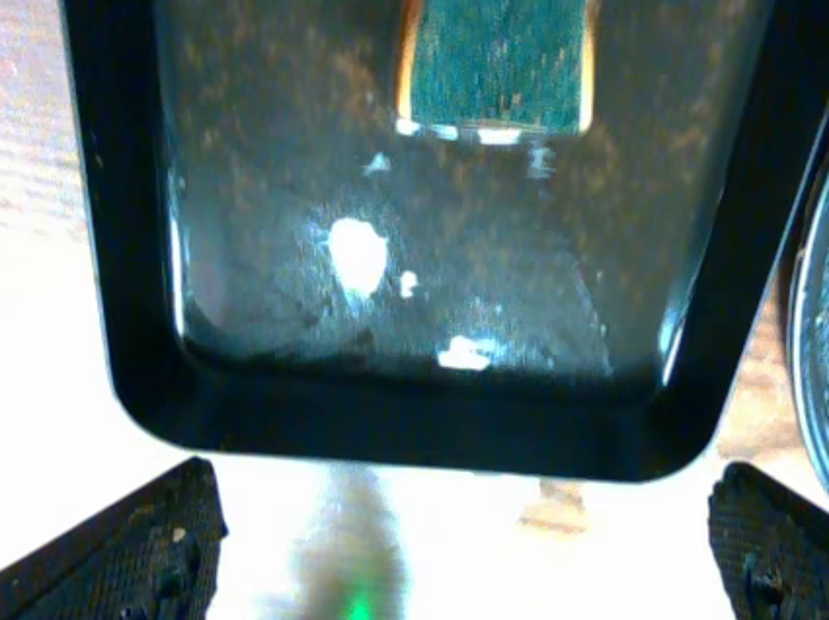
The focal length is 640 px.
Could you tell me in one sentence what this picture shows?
A dark tray with rounded corners sits on a brightly lit wooden surface with a green-and-yellow sponge in it, a rounded glassy edge to its right and gripper fingertips at the bottom corners.
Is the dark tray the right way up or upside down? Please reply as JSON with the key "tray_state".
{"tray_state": "right way up"}
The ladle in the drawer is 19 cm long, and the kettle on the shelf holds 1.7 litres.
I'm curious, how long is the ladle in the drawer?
The ladle in the drawer is 19 cm long.
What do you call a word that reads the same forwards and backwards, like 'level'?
A word like that is called a palindrome.
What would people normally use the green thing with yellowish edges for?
It is normally used for scrubbing and washing dishes or surfaces.
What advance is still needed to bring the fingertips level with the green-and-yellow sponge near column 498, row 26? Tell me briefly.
9.9 centimetres.
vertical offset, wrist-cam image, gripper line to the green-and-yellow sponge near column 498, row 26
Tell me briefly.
It's 5.7 centimetres up.
